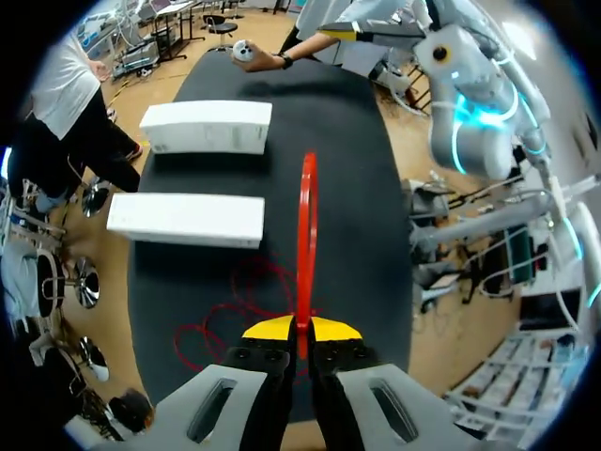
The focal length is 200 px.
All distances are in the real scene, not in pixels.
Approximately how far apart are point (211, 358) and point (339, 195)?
45.2 cm

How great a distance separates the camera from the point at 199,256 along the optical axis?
1.127 feet

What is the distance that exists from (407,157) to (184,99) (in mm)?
1928

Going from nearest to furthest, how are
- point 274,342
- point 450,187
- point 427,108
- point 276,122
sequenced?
point 274,342 → point 276,122 → point 450,187 → point 427,108

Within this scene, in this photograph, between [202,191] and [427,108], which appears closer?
[202,191]

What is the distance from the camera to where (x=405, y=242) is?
0.485 meters

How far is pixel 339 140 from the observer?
49.8cm

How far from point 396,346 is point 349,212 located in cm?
36.6

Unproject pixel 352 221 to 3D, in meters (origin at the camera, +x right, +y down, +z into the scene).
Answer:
(0.110, -0.024, 0.451)

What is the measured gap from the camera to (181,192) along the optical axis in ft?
1.172

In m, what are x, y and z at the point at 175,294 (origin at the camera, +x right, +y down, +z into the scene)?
(-0.251, 0.122, 0.313)

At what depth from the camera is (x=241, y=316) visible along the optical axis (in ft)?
1.120

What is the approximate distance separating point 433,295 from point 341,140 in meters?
1.080

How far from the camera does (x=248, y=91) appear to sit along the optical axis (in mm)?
459

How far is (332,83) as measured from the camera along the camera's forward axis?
56.6 cm

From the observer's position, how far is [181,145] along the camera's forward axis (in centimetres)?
34.7

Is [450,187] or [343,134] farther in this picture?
[450,187]

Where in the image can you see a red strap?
[308,225]
